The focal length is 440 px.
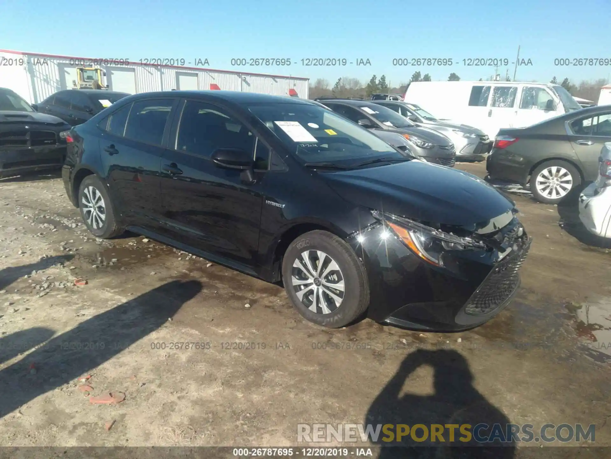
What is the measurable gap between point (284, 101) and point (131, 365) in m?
2.73

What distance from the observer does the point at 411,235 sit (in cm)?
289

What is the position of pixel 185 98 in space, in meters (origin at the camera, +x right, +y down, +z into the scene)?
(-1.14, -1.24, 4.19)

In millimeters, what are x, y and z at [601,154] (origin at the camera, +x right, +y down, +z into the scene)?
(3581, -902, 5324)

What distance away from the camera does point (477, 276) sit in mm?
2865

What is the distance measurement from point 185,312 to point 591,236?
17.7 ft

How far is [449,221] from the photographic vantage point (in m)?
2.95

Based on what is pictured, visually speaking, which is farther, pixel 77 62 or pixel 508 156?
pixel 77 62

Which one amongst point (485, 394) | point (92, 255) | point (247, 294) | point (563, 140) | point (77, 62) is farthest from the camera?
point (77, 62)

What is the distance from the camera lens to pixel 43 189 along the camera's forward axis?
755 centimetres

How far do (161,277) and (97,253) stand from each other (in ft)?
3.41

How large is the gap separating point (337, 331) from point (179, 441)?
4.72 ft

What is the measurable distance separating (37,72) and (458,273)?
2502 cm

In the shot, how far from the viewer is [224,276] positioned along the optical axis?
4.31 metres

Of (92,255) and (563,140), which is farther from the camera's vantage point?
(563,140)

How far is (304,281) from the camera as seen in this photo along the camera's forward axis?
11.1 ft

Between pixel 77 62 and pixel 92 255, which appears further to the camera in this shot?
pixel 77 62

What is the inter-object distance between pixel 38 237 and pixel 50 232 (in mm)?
236

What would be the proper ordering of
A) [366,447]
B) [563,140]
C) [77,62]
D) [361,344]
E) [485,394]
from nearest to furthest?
1. [366,447]
2. [485,394]
3. [361,344]
4. [563,140]
5. [77,62]

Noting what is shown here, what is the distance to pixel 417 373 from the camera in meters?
2.90

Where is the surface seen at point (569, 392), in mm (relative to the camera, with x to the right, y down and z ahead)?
(1655, 1024, 2764)

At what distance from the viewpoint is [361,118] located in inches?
382

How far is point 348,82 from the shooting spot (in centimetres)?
5088
